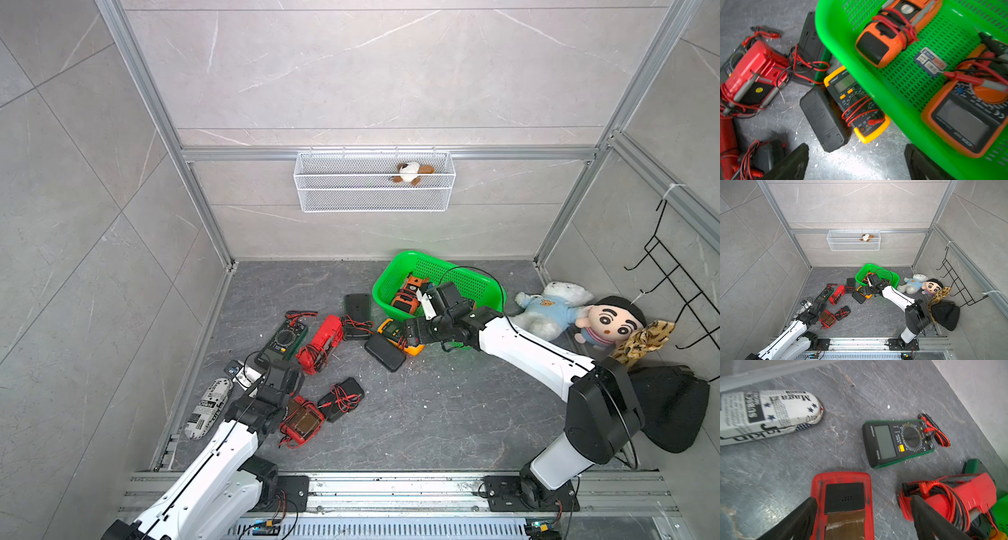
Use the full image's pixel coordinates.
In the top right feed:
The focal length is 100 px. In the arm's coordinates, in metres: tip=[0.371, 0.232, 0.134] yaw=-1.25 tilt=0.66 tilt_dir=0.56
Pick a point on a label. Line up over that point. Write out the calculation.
Label: pixel (930, 61)
Spot straight below the gripper: (867, 130)
Gap right in the image: about 0.123 m
Gap up in the image: about 0.122 m
Image right, in the arm's axes = (cos(yaw), sin(yaw)) = (cos(-1.25), sin(-1.25)) = (0.315, -0.949)
Image up, in the arm's axes = (-sin(yaw), cos(yaw)) = (0.949, 0.315)
Move = gap right * image right + gap up * image up = 0.123 * (0.315, -0.949) + 0.122 * (0.949, 0.315) = (0.155, -0.078) m
Goal = tip + move = (0.371, 0.232) + (0.155, -0.078) = (0.526, 0.154) m
Length of the move = sqrt(0.155^2 + (-0.078)^2) = 0.174 m
Lined up before moving (within 0.02 m)? 0.174 >= 0.02, so no
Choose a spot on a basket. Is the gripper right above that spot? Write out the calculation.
Basket: pixel (832, 31)
Spot straight below the gripper: (867, 130)
Gap right in the image: about -0.051 m
Gap up in the image: about 0.148 m
Image right, in the arm's axes = (cos(yaw), sin(yaw)) = (cos(-1.25), sin(-1.25)) = (0.315, -0.949)
Image up, in the arm's axes = (-sin(yaw), cos(yaw)) = (0.949, 0.315)
Move = gap right * image right + gap up * image up = -0.051 * (0.315, -0.949) + 0.148 * (0.949, 0.315) = (0.124, 0.095) m
Goal = tip + move = (0.371, 0.232) + (0.124, 0.095) = (0.495, 0.327) m
Length of the move = sqrt(0.124^2 + 0.095^2) = 0.156 m
Lined up (within 0.02 m)? 0.156 >= 0.02, so no
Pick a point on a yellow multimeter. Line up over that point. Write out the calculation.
Yellow multimeter: pixel (844, 87)
Spot straight below the gripper: (867, 130)
Gap right in the image: about -0.045 m
Gap up in the image: about 0.073 m
Image right, in the arm's axes = (cos(yaw), sin(yaw)) = (cos(-1.25), sin(-1.25)) = (0.315, -0.949)
Image up, in the arm's axes = (-sin(yaw), cos(yaw)) = (0.949, 0.315)
Move = gap right * image right + gap up * image up = -0.045 * (0.315, -0.949) + 0.073 * (0.949, 0.315) = (0.055, 0.066) m
Goal = tip + move = (0.371, 0.232) + (0.055, 0.066) = (0.426, 0.298) m
Length of the move = sqrt(0.055^2 + 0.066^2) = 0.086 m
Lined up before moving (within 0.02 m)? 0.086 >= 0.02, so no
